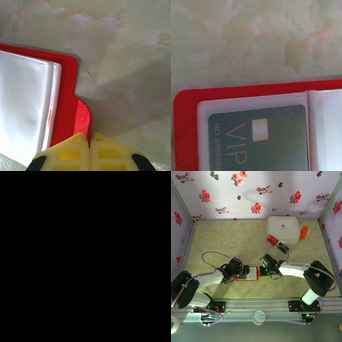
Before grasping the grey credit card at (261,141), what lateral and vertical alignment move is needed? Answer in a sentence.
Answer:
For a straight-on approach to the grey credit card at (261,141), shift the end effector 0.1 centimeters to the left and 1.3 centimeters down.
